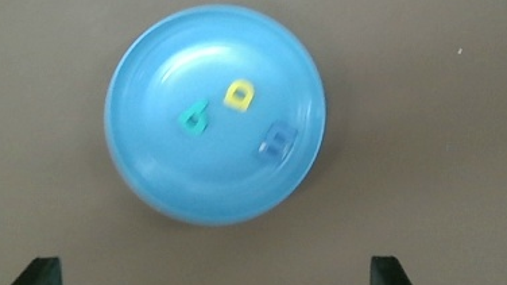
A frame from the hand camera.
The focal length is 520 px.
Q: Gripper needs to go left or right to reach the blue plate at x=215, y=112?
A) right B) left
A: B)
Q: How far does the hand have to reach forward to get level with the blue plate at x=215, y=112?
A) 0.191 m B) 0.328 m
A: B)
